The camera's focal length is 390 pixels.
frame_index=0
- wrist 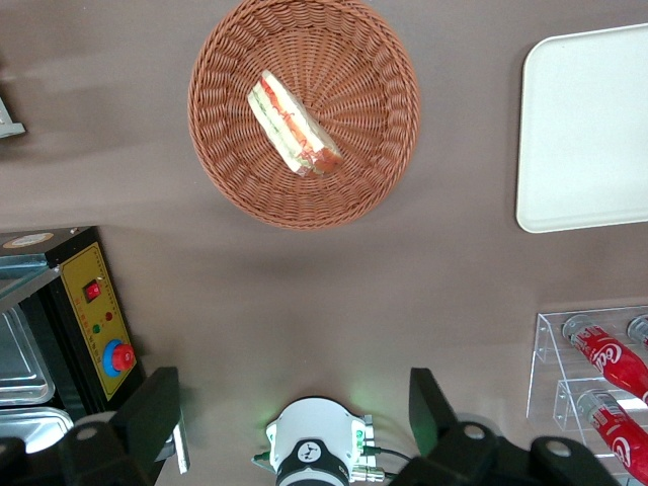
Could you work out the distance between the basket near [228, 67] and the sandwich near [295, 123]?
Approx. 5.4 in
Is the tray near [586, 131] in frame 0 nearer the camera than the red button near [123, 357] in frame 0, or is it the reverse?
The tray
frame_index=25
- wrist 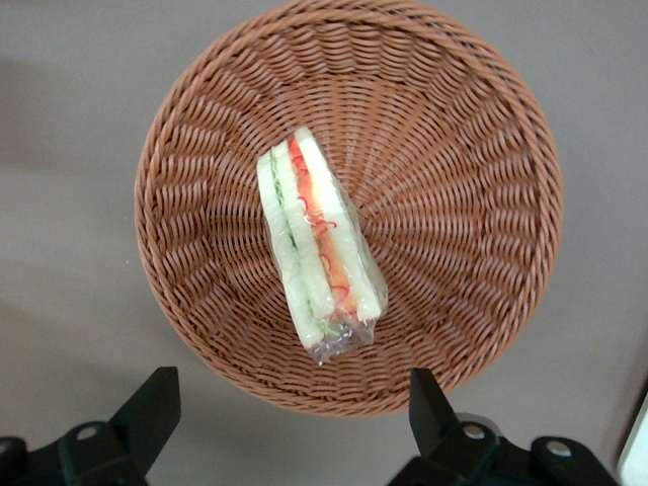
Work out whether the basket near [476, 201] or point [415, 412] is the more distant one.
The basket near [476, 201]
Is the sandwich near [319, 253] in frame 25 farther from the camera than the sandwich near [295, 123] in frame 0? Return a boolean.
False
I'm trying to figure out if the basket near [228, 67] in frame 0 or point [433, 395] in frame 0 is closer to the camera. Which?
Point [433, 395] in frame 0
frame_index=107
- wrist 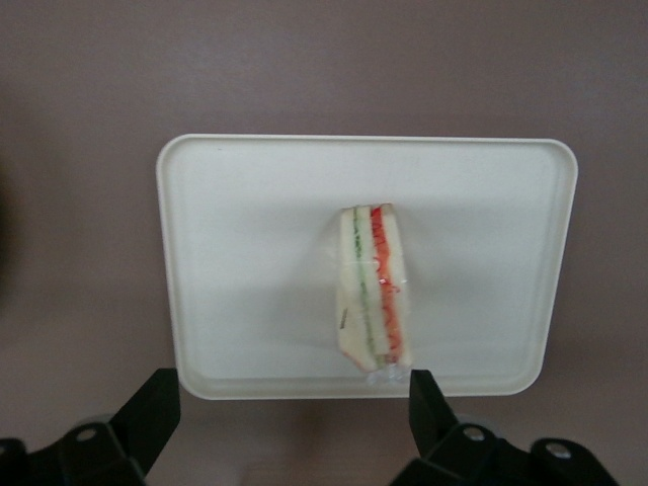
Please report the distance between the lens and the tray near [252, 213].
Approx. 14.3 in
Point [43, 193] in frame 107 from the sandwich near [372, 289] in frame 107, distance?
Approx. 12.1 in
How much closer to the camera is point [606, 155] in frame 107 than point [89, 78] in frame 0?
6.8 in
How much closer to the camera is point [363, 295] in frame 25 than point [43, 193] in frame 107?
5.6 in
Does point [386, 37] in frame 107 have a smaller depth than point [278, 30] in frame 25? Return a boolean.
False
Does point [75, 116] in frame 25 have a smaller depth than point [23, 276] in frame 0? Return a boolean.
True
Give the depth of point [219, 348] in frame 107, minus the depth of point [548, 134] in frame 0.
-5.6 in
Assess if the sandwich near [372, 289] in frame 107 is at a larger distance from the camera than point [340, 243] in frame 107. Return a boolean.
False
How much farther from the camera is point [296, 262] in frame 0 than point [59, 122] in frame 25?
12.5 in
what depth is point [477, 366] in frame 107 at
Approx. 16.4 in
